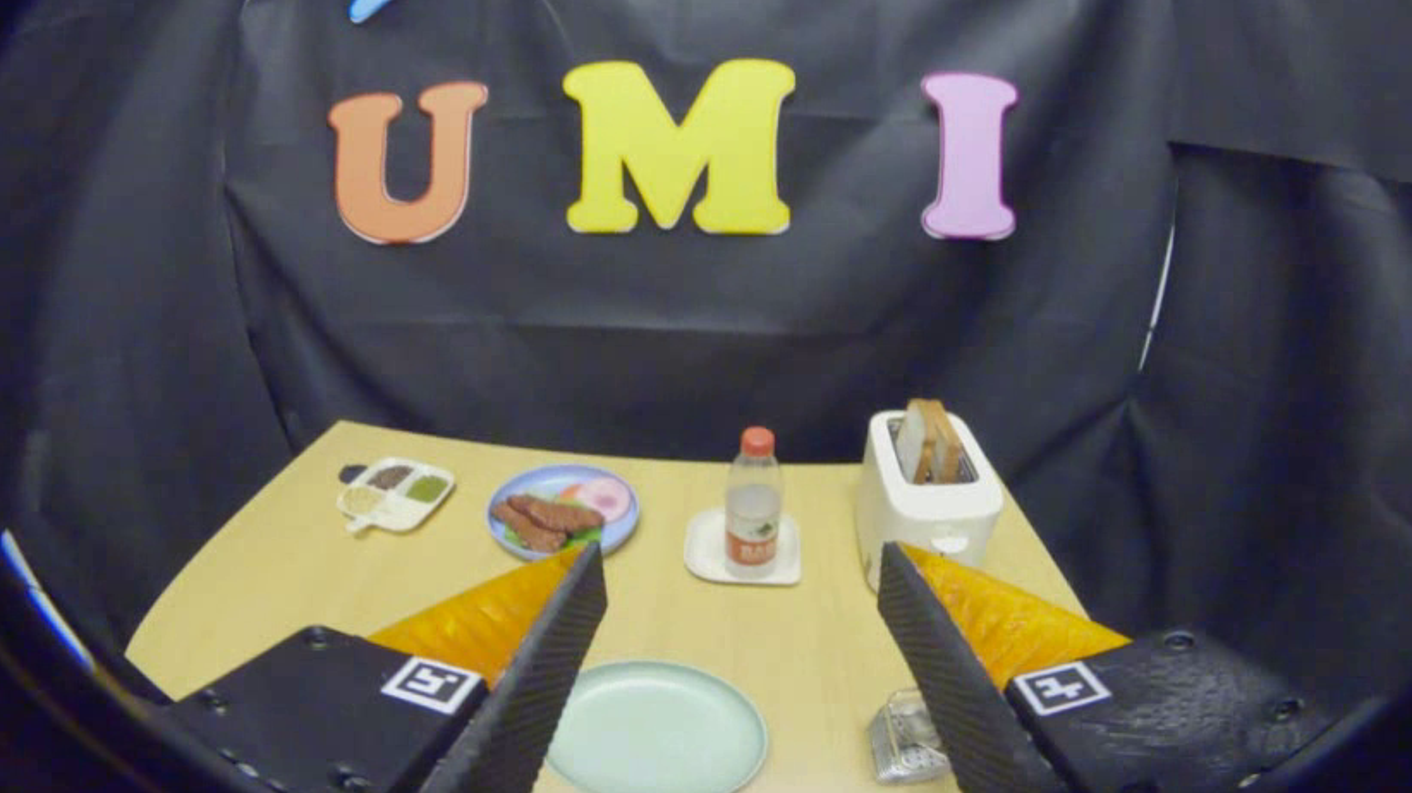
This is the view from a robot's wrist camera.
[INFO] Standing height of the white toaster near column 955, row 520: 180mm
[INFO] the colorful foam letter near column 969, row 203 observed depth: 798mm
